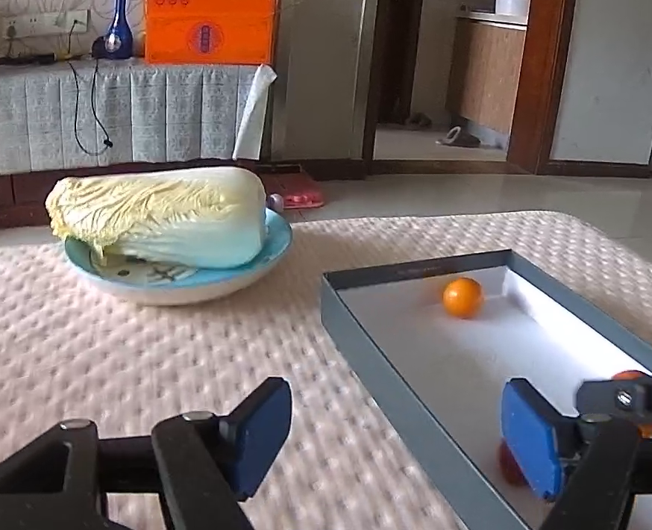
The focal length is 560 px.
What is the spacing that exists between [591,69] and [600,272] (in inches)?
96.73

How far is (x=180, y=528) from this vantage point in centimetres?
6.8

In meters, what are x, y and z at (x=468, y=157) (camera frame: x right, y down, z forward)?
(0.749, -0.570, 2.847)

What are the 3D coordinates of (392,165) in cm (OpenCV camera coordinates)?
(29.8, -45.7, 251.6)

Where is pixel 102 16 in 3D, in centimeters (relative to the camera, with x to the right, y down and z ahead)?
(-85.3, -90.3, 180.3)

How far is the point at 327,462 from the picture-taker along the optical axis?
0.946ft

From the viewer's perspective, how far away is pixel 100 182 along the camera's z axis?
1.473 ft

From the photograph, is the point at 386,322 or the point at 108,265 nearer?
the point at 386,322

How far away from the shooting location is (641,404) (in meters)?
0.170

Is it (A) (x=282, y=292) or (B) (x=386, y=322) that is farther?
(A) (x=282, y=292)

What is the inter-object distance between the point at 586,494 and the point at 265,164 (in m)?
2.147

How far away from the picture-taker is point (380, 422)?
319mm

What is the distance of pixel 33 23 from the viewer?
1.734 meters

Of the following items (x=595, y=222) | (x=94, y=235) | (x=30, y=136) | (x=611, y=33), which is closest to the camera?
(x=94, y=235)

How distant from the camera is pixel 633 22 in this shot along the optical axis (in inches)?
95.25

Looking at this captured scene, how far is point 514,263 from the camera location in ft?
1.472

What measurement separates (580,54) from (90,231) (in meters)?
2.670

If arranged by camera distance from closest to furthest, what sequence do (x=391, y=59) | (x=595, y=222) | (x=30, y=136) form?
1. (x=30, y=136)
2. (x=595, y=222)
3. (x=391, y=59)

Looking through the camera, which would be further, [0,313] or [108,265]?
[108,265]

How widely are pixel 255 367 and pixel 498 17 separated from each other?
320.2cm

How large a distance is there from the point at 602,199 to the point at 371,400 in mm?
2531

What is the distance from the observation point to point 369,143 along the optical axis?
2.329 metres

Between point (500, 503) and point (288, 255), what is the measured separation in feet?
1.115
